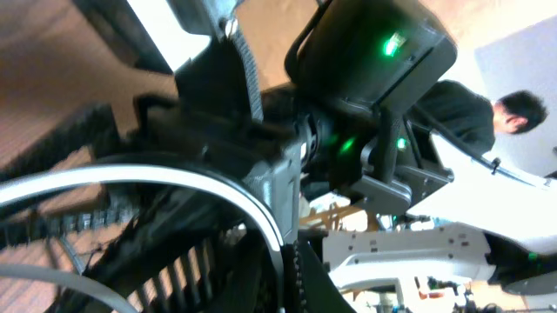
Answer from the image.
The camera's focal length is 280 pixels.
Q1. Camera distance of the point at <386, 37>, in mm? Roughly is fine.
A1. 127 mm

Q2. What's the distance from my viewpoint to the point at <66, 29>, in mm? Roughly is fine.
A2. 353 mm

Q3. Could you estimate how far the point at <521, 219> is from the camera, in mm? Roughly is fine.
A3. 246 mm

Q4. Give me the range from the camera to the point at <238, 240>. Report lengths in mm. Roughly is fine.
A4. 91 mm

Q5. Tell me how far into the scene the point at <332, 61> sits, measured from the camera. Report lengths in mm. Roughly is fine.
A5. 142 mm

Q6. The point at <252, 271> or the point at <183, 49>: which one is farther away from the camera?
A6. the point at <183, 49>

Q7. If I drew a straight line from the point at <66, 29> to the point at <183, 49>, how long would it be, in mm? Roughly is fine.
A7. 362 mm

